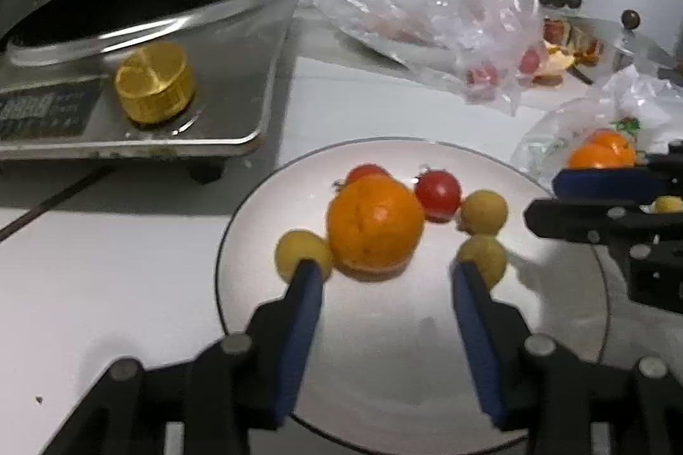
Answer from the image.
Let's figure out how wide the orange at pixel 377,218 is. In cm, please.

roughly 4.3 centimeters

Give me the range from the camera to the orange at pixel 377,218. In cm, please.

roughly 16.0 centimeters

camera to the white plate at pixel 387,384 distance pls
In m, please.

roughly 0.139 meters

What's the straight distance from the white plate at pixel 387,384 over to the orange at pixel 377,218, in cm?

roughly 6.9 centimeters

